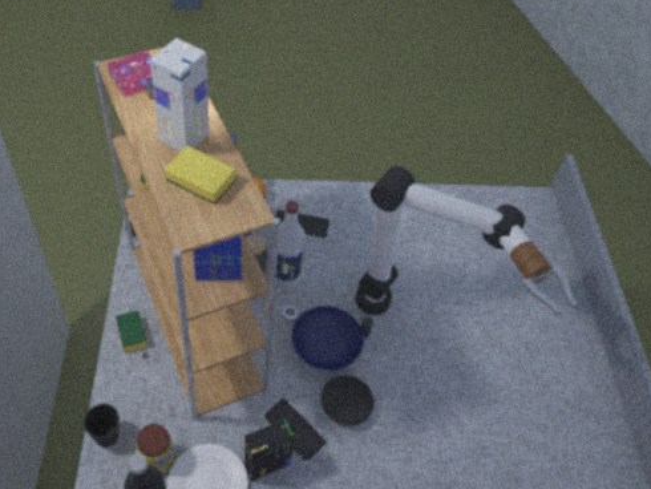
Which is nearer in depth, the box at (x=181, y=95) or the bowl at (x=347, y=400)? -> The box is closest.
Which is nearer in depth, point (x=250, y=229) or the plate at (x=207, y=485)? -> Point (x=250, y=229) is closest.
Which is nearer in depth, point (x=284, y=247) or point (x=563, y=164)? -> Point (x=284, y=247) is closest.
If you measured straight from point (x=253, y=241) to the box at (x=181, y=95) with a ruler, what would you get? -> roughly 0.73 m
